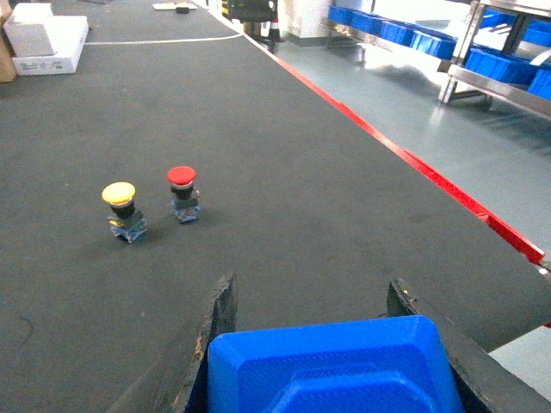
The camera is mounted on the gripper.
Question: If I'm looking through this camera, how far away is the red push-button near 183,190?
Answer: Approximately 19.1 inches

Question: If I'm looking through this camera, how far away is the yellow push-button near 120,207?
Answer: Approximately 17.5 inches

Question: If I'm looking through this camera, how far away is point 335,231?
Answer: Approximately 20.7 inches

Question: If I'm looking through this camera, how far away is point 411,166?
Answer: Approximately 27.5 inches

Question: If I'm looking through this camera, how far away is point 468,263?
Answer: Approximately 19.4 inches

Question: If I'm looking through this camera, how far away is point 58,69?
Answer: Approximately 38.0 inches

